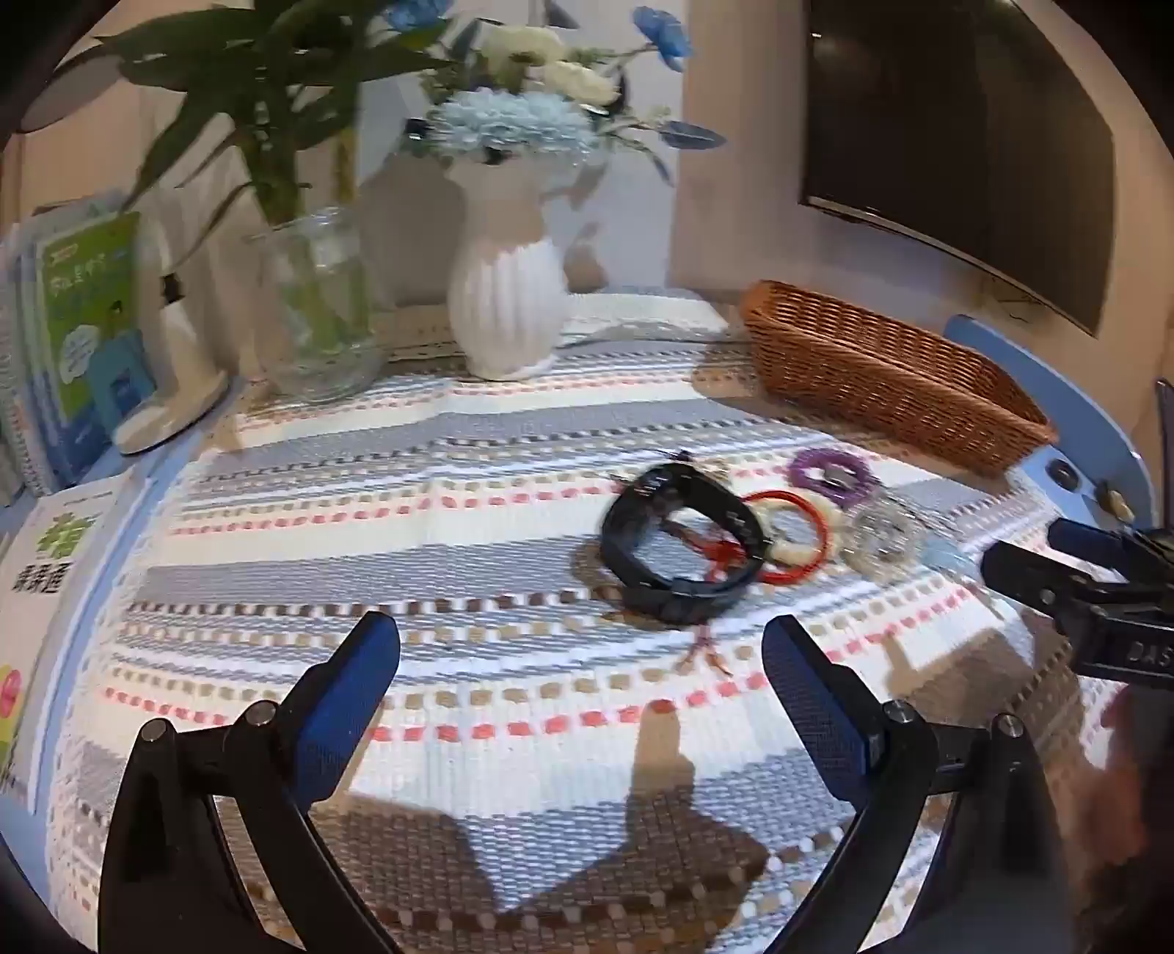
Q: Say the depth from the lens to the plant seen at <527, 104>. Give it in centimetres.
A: 20.3 centimetres or so.
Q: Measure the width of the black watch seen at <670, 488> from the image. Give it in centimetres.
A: Somewhere near 6.2 centimetres.
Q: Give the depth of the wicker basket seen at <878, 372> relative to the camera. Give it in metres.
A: Roughly 0.248 metres.
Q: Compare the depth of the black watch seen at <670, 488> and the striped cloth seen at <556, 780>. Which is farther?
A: The black watch sits farther back.
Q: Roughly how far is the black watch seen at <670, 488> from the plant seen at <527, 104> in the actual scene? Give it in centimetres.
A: Around 24.8 centimetres, point to point.
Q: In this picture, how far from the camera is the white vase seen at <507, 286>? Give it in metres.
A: 0.286 metres.
